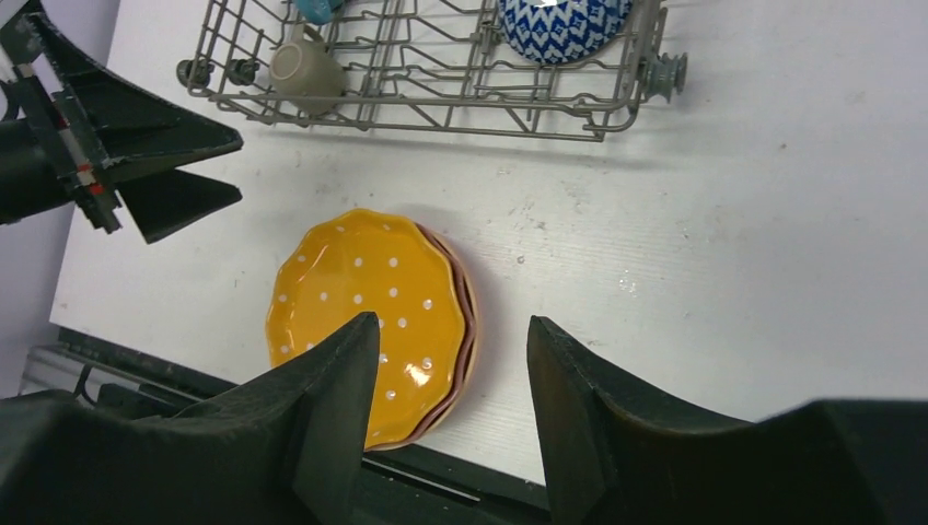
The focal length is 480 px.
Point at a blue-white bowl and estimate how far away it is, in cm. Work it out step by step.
Position in the image: (555, 30)
Opposite edges: (503, 32), (618, 32)
Span in pixels = 618 - 503 = 115 px
Real span ~ 9.6 cm
Distance from the camera = focal length * real span / span in pixels = 480 * 9.6 / 115 = 40.1 cm
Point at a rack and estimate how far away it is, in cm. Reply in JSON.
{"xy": [439, 79], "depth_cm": 46.7}
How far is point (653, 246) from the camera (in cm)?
36.9
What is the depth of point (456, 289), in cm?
37.3
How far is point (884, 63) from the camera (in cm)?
32.3
